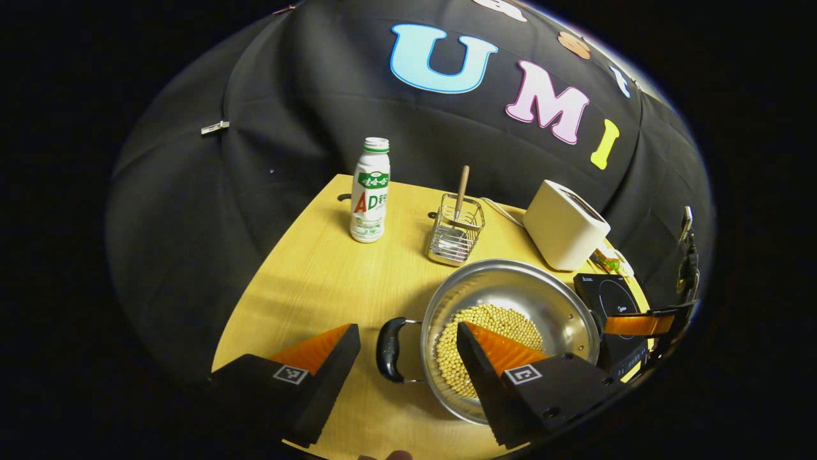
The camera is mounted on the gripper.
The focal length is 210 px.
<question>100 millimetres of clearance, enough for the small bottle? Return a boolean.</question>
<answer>true</answer>
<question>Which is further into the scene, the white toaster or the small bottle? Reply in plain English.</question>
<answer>My answer is the white toaster.</answer>
